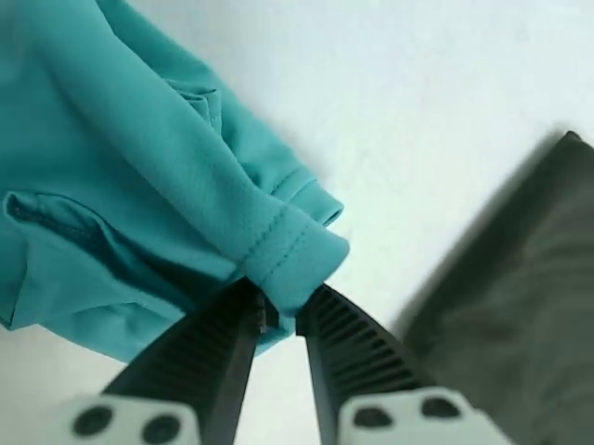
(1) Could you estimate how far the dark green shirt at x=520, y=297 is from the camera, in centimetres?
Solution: 20.7 cm.
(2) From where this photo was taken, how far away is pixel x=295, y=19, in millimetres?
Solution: 189 mm.
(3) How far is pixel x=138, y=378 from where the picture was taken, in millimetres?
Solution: 84 mm.
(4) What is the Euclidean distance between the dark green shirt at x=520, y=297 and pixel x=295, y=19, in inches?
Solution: 6.7 in.
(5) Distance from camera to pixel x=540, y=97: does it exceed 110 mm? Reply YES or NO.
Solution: YES.
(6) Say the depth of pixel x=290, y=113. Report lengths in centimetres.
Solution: 19.9 cm.
